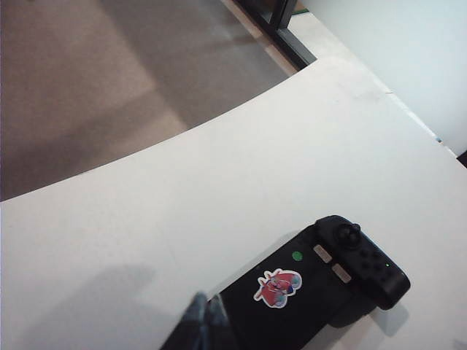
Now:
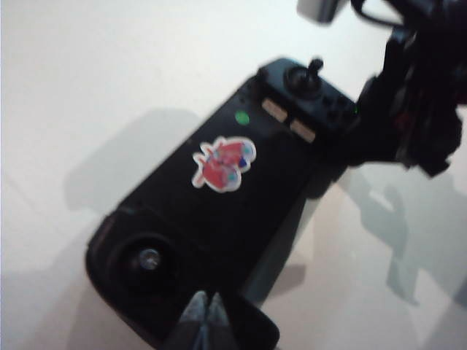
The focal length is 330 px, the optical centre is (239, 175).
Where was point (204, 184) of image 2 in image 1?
[261, 299]
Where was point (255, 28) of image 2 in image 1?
[327, 183]
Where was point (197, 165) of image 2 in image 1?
[259, 285]
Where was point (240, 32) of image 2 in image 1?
[315, 185]
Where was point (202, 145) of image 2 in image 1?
[265, 272]
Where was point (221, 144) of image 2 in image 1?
[278, 272]
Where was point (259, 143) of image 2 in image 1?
[305, 276]
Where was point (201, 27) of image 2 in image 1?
[288, 179]
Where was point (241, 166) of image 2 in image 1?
[289, 291]
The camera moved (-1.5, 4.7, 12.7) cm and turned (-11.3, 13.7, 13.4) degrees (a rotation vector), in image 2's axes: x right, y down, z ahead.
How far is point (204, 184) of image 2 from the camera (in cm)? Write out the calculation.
Same point in image 1: (261, 299)
Lens distortion: small
Without the rotation = (261, 299) rotated by (11.3, -13.7, -13.4) degrees = (203, 231)
Parallax in y = 231 - 184 = 47 px
Pixels from centre = 231 - 175 = 56 px
Depth = (focal length * move down - pixels from centre * move ahead) / parallax = (330 * 4.7 - 56 * 12.7) / 47 = (1551 - 711.2) / 47 = 839.8 / 47 = 17.9 cm
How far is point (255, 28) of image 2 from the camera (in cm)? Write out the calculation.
Same point in image 1: (327, 183)
Lens distortion: small
Without the rotation = (327, 183) rotated by (11.3, -13.7, -13.4) degrees = (239, 107)
Parallax in y = 107 - 28 = 79 px
Pixels from centre = 107 - 175 = -68 px
Depth = (focal length * move down - pixels from centre * move ahead) / parallax = (330 * 4.7 - (-68) * 12.7) / 79 = (1551 - (-863.6)) / 79 = 2414.6 / 79 = 30.6 cm
